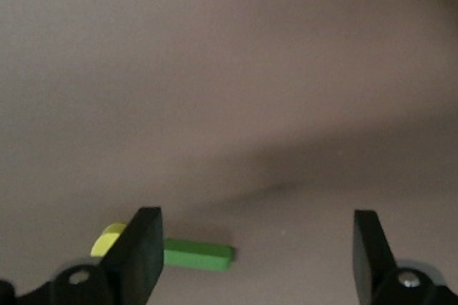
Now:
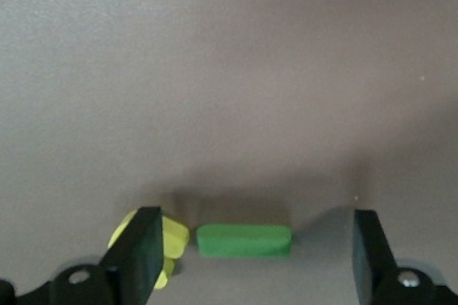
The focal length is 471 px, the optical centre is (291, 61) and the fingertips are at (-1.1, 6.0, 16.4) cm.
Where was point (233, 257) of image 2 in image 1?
[185, 265]
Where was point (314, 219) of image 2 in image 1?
[250, 239]
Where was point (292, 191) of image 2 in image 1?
[238, 212]
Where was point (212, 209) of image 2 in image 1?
[174, 226]
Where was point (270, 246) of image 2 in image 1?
[215, 260]
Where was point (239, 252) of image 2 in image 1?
[191, 263]
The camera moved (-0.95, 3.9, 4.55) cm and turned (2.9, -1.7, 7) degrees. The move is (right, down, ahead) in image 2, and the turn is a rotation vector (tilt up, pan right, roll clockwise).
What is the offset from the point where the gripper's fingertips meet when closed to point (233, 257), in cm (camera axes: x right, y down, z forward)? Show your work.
Match in image 1: (185, 265)
Lens distortion: small
Corrected for the turn = (185, 265) rotated by (-2.9, 1.7, -7) degrees = (225, 304)
Parallax in y = 304 - 257 = 47 px
Pixels from centre = 304 - 61 = 243 px
Depth = (focal length * move down - pixels from centre * move ahead) / parallax = (471 * 3.9 - 243 * 4.55) / 47 = (1836.9 - 1105.65) / 47 = 731.25 / 47 = 15.6 cm
Right of the camera = (x - centre x) * depth / focal length = (233 - 291) * 15.6 / 471 = -1.9 cm
Down from the camera = (y - centre y) * depth / focal length = (257 - 61) * 15.6 / 471 = 6.5 cm
From the fingertips = (right, down, depth) - fingertips = (-1.9, 6.5, 15.6) - (-1.1, 6.0, 16.4) = (-0.8, 0.5, -0.8) cm
Between the fingers? yes
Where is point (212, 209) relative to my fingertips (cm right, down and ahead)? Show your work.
Match in image 1: (174, 226)
Lens distortion: small
Corrected for the turn = (174, 226) rotated by (-2.9, 1.7, -7) degrees = (209, 265)
Parallax in y = 265 - 209 = 56 px
Pixels from centre = 265 - 61 = 204 px
Depth = (focal length * move down - pixels from centre * move ahead) / parallax = (471 * 3.9 - 204 * 4.55) / 56 = (1836.9 - 928.2) / 56 = 908.7 / 56 = 16.2 cm
Right of the camera = (x - centre x) * depth / focal length = (212 - 291) * 16.2 / 471 = -2.7 cm
Down from the camera = (y - centre y) * depth / focal length = (209 - 61) * 16.2 / 471 = 5.1 cm
From the fingertips = (right, down, depth) - fingertips = (-2.7, 5.1, 16.2) - (-1.1, 6.0, 16.4) = (-1.6, -0.9, -0.2) cm
Between the fingers? yes
